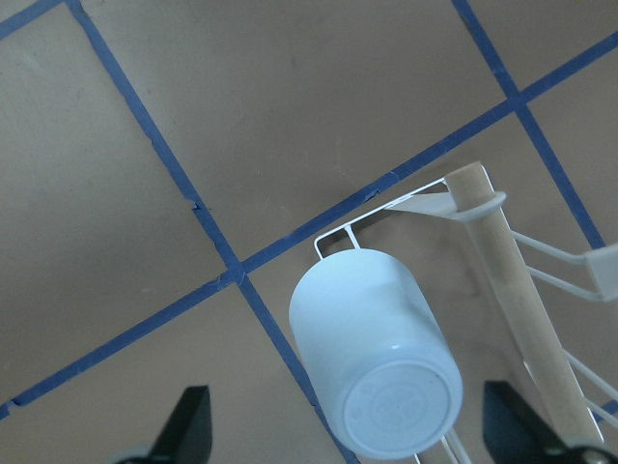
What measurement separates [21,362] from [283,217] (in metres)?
0.227

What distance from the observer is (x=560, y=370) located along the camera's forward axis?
174 millimetres

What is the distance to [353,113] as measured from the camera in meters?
0.328

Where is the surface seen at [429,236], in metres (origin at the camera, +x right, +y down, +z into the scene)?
(0.087, 0.003, 0.331)

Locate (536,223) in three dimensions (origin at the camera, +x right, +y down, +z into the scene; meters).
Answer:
(0.166, -0.006, 0.331)

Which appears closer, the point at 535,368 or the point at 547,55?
the point at 535,368

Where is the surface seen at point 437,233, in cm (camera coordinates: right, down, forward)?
(9.4, 0.1, 33.1)

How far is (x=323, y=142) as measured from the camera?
0.329 metres

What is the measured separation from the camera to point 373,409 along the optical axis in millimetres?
179

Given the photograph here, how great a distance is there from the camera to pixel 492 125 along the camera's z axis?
0.328 meters

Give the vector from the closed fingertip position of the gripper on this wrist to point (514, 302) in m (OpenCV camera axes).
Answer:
(0.065, -0.031, 0.010)

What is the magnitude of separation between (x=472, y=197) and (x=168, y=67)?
0.252 metres

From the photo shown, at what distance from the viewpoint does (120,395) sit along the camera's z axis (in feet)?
1.112

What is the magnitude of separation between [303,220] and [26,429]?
265 millimetres

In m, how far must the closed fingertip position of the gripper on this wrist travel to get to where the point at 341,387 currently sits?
0.018

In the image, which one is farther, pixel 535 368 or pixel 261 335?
pixel 261 335

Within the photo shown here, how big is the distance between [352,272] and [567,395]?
103 millimetres

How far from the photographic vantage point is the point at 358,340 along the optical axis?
0.185 m

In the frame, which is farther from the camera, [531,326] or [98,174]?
[98,174]

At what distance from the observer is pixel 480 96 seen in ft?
1.072

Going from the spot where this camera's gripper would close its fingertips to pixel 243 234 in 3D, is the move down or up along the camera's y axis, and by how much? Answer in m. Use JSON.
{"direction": "up", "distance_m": 0.056}

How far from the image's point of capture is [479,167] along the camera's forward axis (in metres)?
0.166

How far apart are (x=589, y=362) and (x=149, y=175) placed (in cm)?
35.7

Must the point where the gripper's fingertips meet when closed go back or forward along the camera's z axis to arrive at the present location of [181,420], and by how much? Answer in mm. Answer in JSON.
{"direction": "back", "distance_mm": 37}

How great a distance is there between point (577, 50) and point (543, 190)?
104 mm
